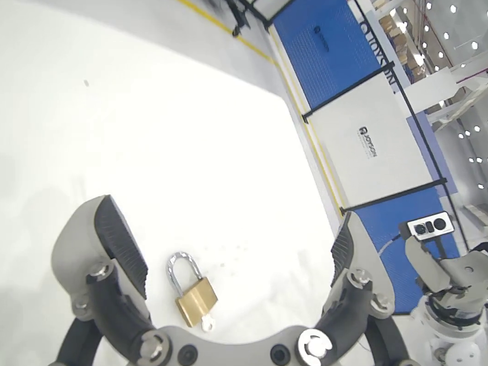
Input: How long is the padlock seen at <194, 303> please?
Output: 0.101 meters
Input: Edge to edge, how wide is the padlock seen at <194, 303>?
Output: 0.044 meters
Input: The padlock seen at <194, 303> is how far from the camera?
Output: 0.234 meters
